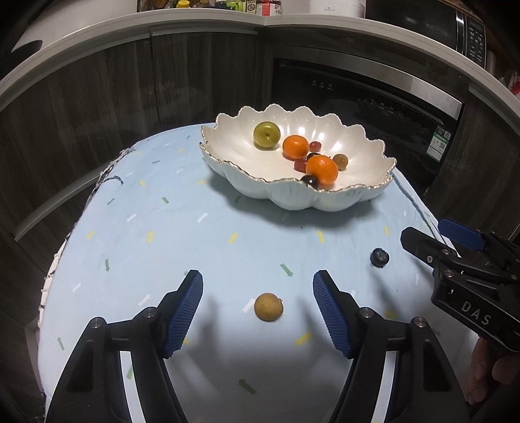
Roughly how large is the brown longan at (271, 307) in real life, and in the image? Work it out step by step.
True size ≈ 2.3 cm
Edge pixels: (253, 307), (283, 307)
Apparent size = 283 − 253 = 30 px
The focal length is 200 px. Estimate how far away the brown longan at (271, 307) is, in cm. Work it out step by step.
Distance = focal length × true size ÷ apparent size = 200 × 2.3 ÷ 30 = 15.3 cm
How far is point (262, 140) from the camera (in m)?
0.32
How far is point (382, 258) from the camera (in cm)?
18.2
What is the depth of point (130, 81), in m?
0.33
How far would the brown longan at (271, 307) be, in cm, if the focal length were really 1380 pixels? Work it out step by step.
Distance = focal length × true size ÷ apparent size = 1380 × 2.3 ÷ 30 = 105.8 cm
